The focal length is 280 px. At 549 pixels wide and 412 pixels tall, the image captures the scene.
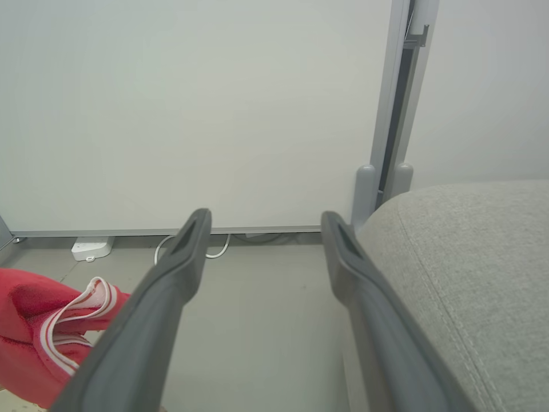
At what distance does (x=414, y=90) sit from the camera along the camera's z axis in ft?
1.728

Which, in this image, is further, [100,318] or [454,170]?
[454,170]

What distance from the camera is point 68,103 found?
0.544 metres

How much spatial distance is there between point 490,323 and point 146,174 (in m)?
0.643

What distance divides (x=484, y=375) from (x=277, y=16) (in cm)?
53.3

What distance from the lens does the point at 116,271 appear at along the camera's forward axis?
70.0cm

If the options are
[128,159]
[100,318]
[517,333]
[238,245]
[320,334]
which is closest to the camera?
[517,333]

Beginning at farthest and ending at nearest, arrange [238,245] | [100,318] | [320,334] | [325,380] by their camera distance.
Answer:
[238,245] > [320,334] > [325,380] > [100,318]

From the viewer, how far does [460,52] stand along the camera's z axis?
0.487 meters

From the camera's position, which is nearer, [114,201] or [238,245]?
[114,201]

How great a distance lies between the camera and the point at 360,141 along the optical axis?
58.3 cm

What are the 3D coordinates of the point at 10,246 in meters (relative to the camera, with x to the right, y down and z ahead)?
(-0.797, 0.123, 0.796)

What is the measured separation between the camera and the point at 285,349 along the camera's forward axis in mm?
519

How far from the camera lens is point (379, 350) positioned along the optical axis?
6.1 cm

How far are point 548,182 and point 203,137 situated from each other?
21.63 inches

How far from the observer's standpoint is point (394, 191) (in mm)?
640

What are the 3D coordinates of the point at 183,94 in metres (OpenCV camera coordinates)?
(-0.177, -0.217, 0.534)

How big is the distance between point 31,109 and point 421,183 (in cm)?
85.6

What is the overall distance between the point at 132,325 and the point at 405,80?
59.7 centimetres

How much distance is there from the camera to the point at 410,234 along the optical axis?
0.888 ft

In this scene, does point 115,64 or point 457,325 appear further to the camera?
point 115,64

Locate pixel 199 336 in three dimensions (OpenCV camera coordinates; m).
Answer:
(-0.149, 0.258, 0.546)

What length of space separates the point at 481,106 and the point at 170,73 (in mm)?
600
